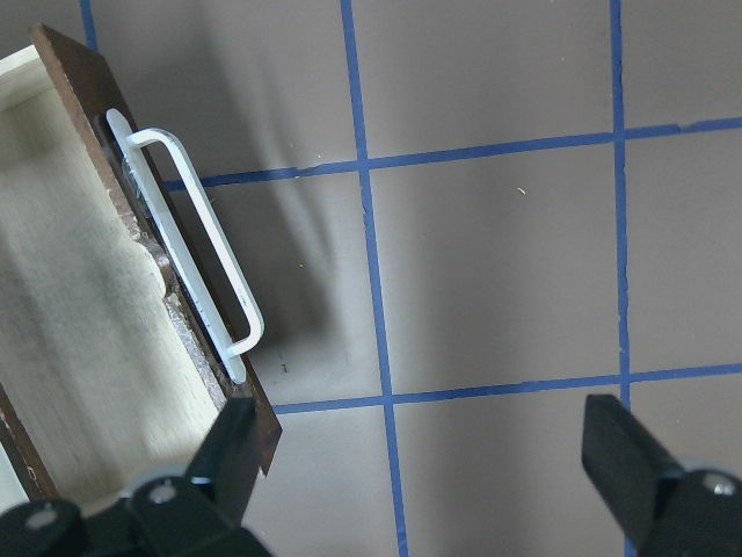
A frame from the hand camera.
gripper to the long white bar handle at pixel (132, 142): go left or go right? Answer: left
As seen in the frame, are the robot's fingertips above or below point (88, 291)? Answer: below
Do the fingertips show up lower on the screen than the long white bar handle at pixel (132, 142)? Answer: yes
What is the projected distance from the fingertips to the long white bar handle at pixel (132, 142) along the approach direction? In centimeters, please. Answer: 21.6
